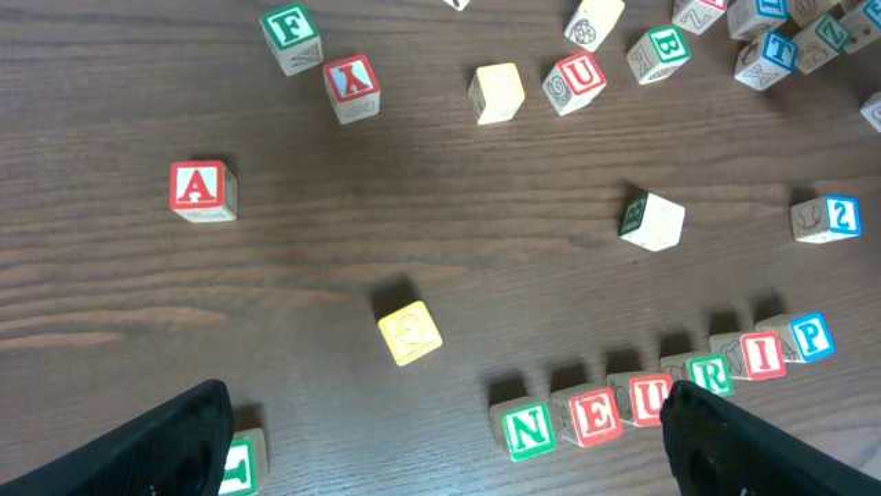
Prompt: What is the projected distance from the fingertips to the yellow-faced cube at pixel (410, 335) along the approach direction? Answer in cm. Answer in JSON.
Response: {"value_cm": 14.8}

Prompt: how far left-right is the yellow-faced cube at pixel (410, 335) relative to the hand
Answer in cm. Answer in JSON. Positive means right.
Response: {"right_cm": -1.9}

